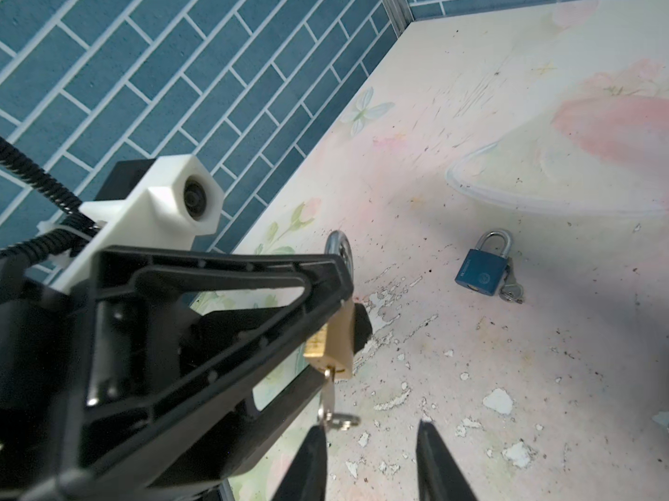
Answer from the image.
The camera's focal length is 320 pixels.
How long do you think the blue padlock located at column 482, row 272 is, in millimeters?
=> 67 mm
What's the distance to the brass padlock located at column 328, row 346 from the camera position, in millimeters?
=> 106 mm
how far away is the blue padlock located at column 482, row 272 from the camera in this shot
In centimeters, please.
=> 29.7 cm
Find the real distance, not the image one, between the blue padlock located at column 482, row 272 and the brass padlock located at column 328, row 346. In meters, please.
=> 0.226 m
